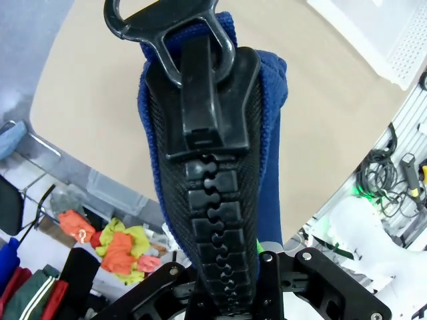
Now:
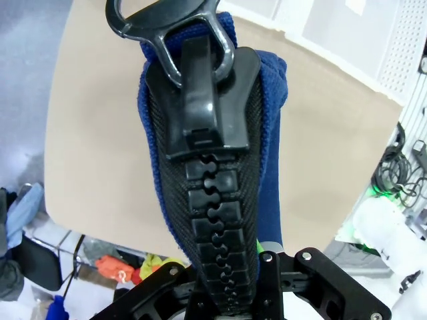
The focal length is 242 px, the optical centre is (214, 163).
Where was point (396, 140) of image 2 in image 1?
[387, 145]
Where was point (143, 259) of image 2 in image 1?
[106, 222]
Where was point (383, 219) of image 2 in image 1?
[362, 219]
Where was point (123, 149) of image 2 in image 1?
[127, 60]
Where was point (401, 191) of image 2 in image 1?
[384, 196]
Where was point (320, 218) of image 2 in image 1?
[303, 191]
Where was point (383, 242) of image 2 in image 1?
[358, 241]
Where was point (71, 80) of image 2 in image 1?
out of view
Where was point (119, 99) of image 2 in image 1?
hidden
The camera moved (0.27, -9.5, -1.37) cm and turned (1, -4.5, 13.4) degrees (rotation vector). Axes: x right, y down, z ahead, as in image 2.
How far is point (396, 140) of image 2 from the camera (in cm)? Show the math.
Same point in image 1: (387, 145)
Lens distortion: too large to triangulate
Depth ~ 54.7 cm
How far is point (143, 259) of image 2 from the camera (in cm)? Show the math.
Same point in image 1: (106, 222)
Lens distortion: too large to triangulate
Depth ~ 150.6 cm
